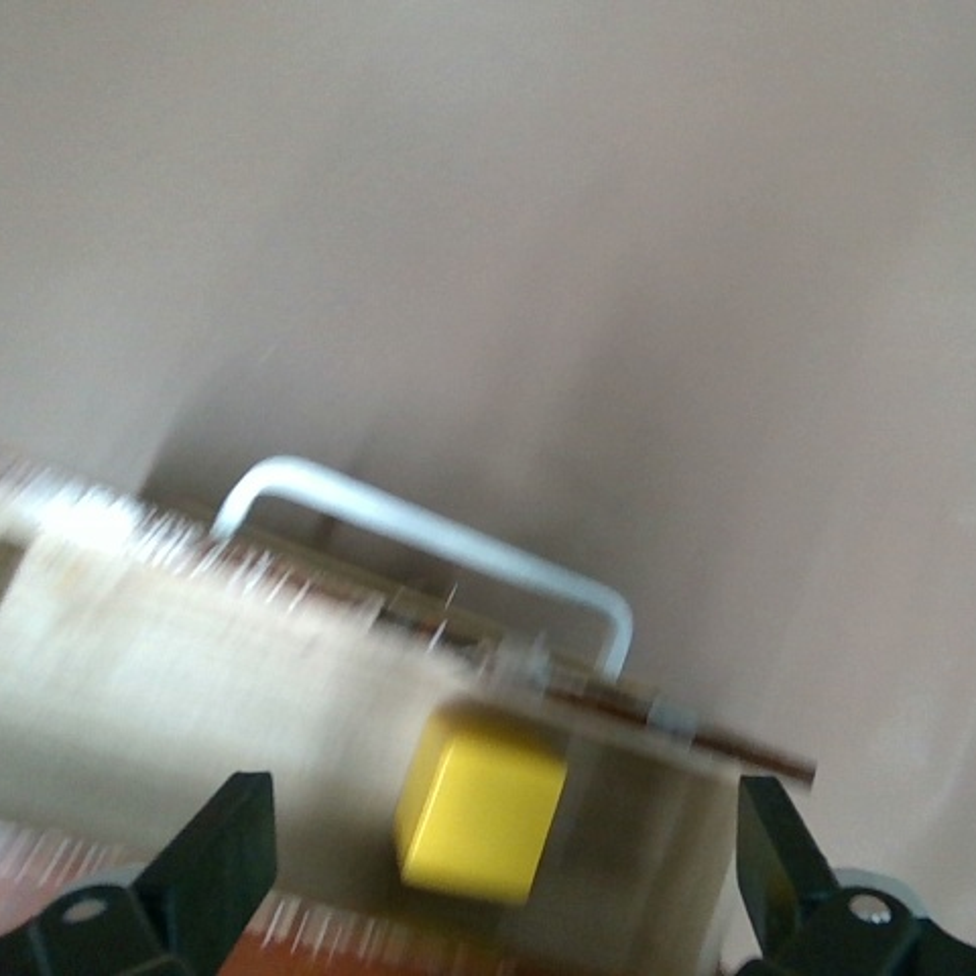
Please work out how wide the block is. Use m. 0.058m
How far is the block from where the picture was taken (m)? 0.292m
